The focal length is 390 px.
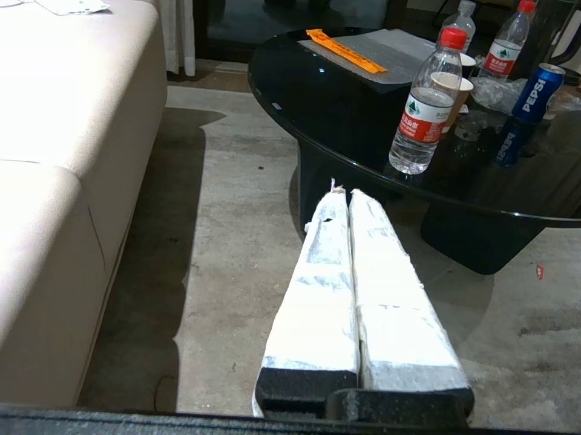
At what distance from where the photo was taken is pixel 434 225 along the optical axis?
1095mm

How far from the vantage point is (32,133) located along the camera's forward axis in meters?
0.583

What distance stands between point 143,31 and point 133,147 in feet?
1.067

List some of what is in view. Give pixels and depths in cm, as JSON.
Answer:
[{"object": "grey carpet", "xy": [225, 242], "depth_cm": 104.6}]

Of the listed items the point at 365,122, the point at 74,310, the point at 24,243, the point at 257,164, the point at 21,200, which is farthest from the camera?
the point at 257,164

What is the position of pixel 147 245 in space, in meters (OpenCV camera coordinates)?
(-0.357, 0.071, 1.003)

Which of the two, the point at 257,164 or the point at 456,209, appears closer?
the point at 456,209

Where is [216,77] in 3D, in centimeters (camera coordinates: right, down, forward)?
(-33.5, -64.0, 181.7)

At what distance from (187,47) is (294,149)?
2.326ft

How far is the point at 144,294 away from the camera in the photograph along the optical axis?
89.4cm

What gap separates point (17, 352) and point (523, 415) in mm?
893

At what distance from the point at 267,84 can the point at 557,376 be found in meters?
0.921

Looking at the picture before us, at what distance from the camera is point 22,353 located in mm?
394

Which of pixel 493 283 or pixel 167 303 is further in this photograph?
pixel 493 283

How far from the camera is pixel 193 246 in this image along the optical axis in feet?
3.359

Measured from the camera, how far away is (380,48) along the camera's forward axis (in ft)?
3.587

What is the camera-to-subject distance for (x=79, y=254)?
1.800 ft

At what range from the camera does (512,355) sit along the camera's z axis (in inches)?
35.05
